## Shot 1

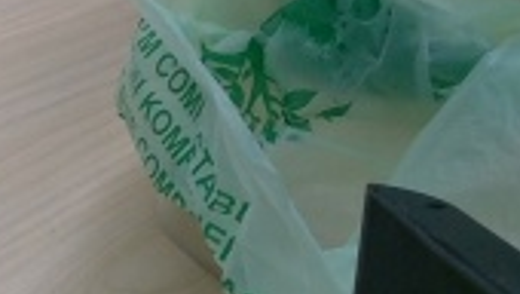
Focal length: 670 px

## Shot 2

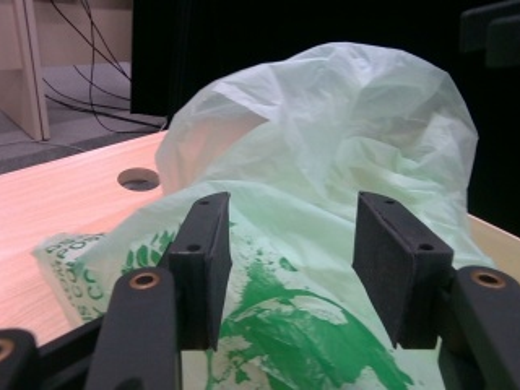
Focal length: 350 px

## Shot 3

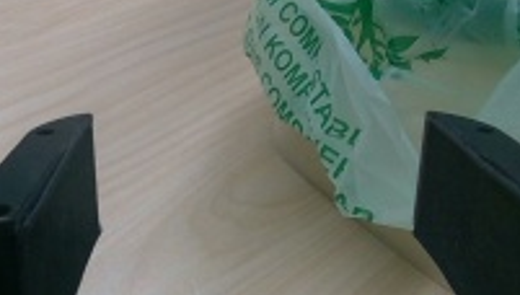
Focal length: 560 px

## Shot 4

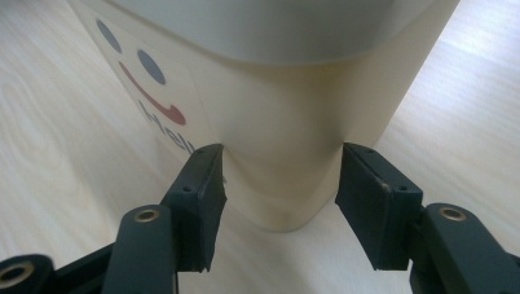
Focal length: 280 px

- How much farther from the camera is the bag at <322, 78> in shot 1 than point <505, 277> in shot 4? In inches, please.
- 5.8 inches
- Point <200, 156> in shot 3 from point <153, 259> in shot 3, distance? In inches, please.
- 2.5 inches
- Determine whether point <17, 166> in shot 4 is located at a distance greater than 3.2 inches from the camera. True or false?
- True
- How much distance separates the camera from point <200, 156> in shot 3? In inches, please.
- 11.4 inches
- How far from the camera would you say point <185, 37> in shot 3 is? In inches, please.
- 13.6 inches
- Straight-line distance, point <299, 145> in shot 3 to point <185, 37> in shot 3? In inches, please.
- 4.3 inches
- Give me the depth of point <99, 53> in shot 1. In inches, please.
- 14.9 inches
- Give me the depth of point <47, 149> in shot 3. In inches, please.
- 3.4 inches
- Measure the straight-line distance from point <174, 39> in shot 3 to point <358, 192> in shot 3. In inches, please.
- 8.1 inches
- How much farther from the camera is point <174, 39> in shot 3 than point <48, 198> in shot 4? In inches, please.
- 6.1 inches
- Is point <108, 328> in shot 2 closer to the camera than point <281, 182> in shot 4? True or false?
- True
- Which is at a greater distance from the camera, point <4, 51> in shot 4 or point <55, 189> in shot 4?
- Point <4, 51> in shot 4
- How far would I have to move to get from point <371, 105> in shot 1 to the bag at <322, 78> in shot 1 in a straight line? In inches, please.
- 0.6 inches
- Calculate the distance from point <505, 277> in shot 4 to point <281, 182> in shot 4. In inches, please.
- 3.2 inches
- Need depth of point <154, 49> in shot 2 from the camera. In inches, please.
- 56.7 inches
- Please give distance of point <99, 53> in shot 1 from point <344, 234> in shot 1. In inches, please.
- 8.8 inches
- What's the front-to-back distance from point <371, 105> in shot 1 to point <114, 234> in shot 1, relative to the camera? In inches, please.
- 3.6 inches
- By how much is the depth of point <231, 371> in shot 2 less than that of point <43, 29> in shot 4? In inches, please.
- 7.0 inches
